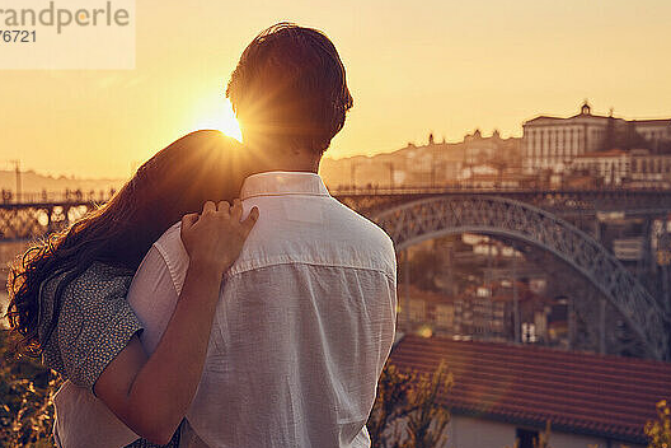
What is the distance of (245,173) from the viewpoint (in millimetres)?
1233

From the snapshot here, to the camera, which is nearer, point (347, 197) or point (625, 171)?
point (347, 197)

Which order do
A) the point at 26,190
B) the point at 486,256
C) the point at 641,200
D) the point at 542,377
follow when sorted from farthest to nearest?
the point at 486,256, the point at 641,200, the point at 26,190, the point at 542,377

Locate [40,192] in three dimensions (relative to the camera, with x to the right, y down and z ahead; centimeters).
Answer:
(-734, -77, 2119)

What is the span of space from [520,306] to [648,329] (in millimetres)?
17316

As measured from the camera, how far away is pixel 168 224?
125cm

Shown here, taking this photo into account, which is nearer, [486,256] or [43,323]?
[43,323]

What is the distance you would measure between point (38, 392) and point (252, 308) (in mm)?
2622

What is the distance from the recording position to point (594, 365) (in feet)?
51.0

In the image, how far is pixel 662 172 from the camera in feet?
257

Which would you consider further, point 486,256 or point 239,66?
point 486,256

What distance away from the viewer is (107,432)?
113 centimetres

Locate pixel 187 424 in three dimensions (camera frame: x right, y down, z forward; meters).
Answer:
(-0.21, 0.28, 1.20)

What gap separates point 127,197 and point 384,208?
28.2 metres

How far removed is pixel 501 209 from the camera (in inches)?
1395

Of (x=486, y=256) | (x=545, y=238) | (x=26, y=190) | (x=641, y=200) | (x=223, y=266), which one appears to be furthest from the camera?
(x=486, y=256)

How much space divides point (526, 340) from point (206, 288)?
165ft

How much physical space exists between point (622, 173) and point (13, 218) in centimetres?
6618

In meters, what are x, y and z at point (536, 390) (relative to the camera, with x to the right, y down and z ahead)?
(3.34, 2.75, 14.23)

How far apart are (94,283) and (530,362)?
1532 centimetres

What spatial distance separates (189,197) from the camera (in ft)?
4.06

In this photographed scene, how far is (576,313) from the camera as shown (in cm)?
4189

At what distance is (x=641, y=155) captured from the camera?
78259 mm
